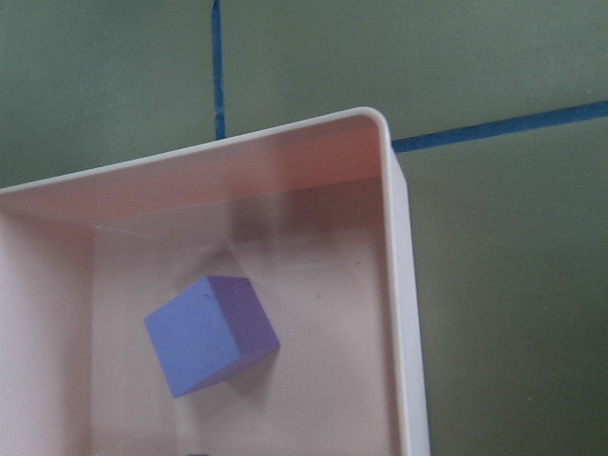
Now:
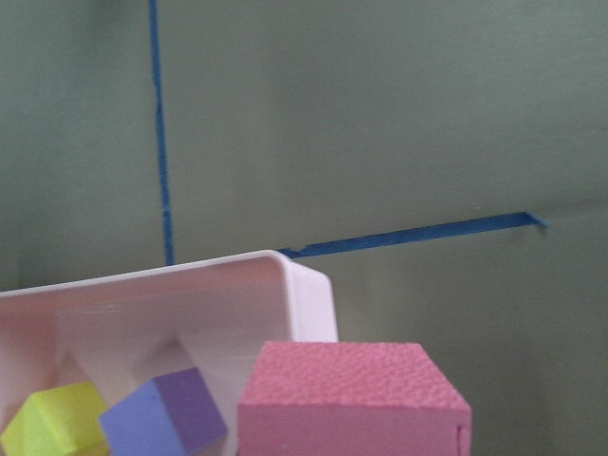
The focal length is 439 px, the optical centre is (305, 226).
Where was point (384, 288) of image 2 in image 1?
[470, 188]
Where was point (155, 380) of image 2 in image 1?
[208, 278]
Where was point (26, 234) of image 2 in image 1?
[64, 145]
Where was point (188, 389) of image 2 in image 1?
[241, 296]
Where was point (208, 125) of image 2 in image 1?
[268, 20]
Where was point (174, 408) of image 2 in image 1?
[228, 309]
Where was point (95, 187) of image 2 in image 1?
[140, 93]
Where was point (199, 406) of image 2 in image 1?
[252, 314]
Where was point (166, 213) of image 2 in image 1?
[219, 115]
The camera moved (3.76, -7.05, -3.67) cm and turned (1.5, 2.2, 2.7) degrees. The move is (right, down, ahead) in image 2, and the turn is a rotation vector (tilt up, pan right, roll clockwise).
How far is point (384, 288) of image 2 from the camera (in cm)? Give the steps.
In image 1: (470, 188)
Lens distortion: small
With the camera's turn undone = (470, 188) rotated by (-1.5, -2.2, -2.7) degrees = (449, 193)
Shift in y = 193 − 288 = -95 px
Pixels from centre = 193 − 226 = -33 px
Depth = (focal length × move down − pixels from centre × move ahead) / shift = (439 × (-7.05) − (-33) × (-3.67)) / (-95) = (-3094.95 − 121.11) / (-95) = -3216.06 / (-95) = 33.9 cm
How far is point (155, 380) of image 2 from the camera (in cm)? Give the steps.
In image 1: (208, 278)
Lens distortion: small
With the camera's turn undone = (208, 278) rotated by (-1.5, -2.2, -2.7) degrees = (193, 295)
Shift in y = 295 − 380 = -85 px
Pixels from centre = 295 − 226 = 69 px
Depth = (focal length × move down − pixels from centre × move ahead) / shift = (439 × (-7.05) − 69 × (-3.67)) / (-85) = (-3094.95 − (-253.23)) / (-85) = -2841.72 / (-85) = 33.4 cm
